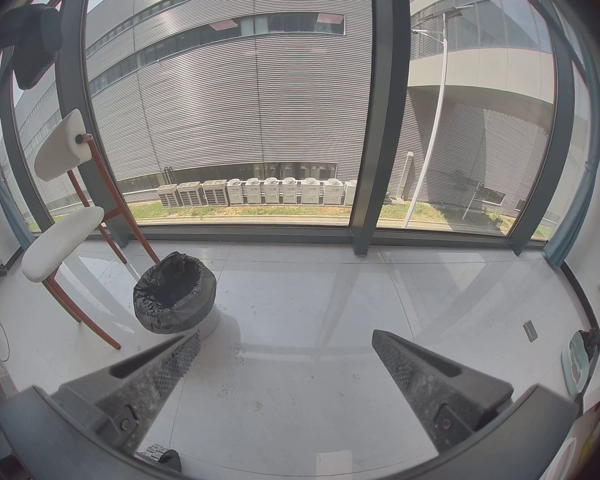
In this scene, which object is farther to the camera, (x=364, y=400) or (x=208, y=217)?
(x=208, y=217)

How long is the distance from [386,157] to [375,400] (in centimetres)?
79.0

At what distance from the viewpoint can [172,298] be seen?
0.50 metres

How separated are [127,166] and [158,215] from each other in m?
0.35

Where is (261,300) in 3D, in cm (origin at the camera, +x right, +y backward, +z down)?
(-15.5, -69.6, 24.4)

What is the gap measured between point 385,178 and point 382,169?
1.71 inches

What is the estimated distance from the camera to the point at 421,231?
93.1 cm

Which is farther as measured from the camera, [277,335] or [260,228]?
[260,228]

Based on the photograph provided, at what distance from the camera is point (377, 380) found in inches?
17.77

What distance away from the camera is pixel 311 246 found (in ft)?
3.13

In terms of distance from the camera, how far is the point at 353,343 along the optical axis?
566 mm

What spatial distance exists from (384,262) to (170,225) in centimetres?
124.1

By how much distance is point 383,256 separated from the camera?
0.89 m

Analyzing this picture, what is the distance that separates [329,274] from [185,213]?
0.86 metres

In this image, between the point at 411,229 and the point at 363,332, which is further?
the point at 411,229

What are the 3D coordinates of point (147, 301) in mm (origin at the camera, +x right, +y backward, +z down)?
(-406, -371, 163)

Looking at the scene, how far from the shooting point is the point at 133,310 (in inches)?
23.11

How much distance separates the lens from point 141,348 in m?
0.47

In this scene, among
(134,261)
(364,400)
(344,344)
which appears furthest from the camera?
(134,261)

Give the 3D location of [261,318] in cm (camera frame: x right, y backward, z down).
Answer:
(-14.1, -63.6, 29.4)

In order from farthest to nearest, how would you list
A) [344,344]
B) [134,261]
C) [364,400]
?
[134,261] → [344,344] → [364,400]

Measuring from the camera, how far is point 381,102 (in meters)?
0.50

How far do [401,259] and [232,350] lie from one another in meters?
0.87
